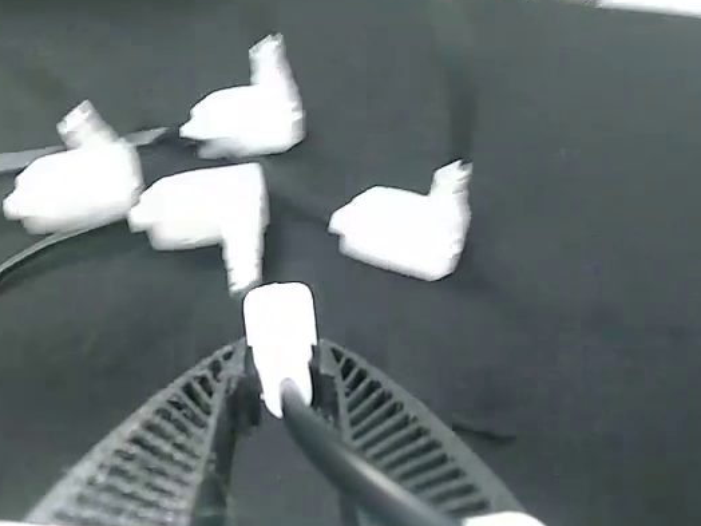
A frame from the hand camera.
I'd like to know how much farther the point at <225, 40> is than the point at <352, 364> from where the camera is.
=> 229 mm
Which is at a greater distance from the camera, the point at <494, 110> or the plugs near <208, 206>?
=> the point at <494, 110>
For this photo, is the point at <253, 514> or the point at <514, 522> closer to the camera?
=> the point at <514, 522>
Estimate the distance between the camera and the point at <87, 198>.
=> 272 mm
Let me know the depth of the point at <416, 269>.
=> 277 mm
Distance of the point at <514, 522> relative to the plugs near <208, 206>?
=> 214 mm
